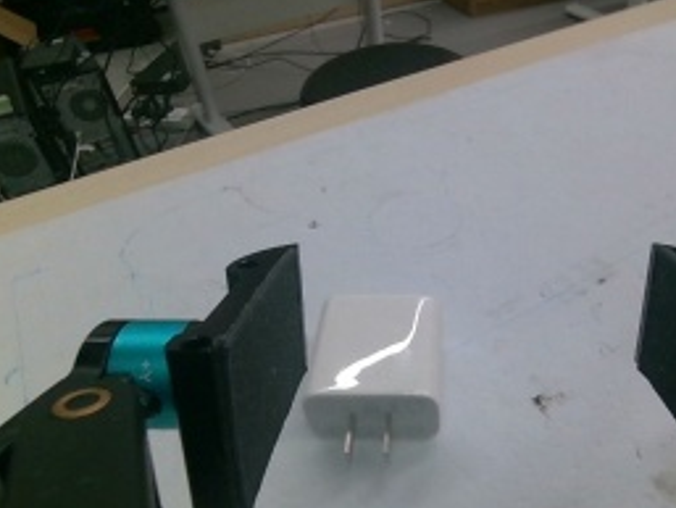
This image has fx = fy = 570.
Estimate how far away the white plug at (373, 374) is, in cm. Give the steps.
True size: about 5.4 cm
Edge pixels: (373, 296), (373, 438)
Apparent size = 438 - 296 = 142 px
Depth = focal length * true size / apparent size = 570 * 5.4 / 142 = 21.7 cm
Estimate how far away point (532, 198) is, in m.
0.317
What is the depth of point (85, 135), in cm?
143.3
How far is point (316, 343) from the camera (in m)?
0.211
